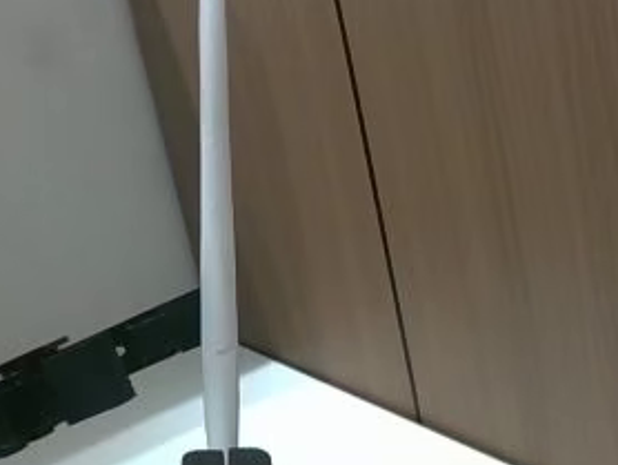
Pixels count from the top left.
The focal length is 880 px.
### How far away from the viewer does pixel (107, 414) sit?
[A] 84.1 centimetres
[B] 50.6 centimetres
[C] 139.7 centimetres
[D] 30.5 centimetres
[A]

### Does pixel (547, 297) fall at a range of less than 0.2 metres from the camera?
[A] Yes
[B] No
[B]

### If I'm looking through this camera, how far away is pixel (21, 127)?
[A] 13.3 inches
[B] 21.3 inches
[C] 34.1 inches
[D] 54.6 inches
[C]

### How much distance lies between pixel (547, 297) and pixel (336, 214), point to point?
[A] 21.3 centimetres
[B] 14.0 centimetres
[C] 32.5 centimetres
[A]

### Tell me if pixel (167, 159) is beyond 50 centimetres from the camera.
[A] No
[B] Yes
[B]

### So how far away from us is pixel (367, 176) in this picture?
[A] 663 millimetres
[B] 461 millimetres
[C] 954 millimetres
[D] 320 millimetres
[A]

